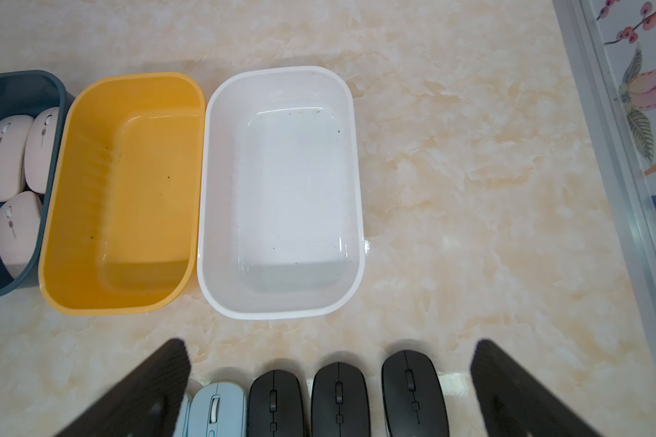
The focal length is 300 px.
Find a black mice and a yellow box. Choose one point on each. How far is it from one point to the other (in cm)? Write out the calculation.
Black mice: pixel (341, 401), depth ≈ 29.0 cm
Yellow box: pixel (122, 221), depth ≈ 37.3 cm
Difference across the image ≈ 30.8 cm
Depth difference = 37.3 − 29.0 = 8.3 cm
Total distance = √(difference across the image² + depth difference²) = √(30.8² + 8.3²) = 31.9 cm
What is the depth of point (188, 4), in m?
0.45
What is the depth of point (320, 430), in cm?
28.4
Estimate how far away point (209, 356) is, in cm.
33.2
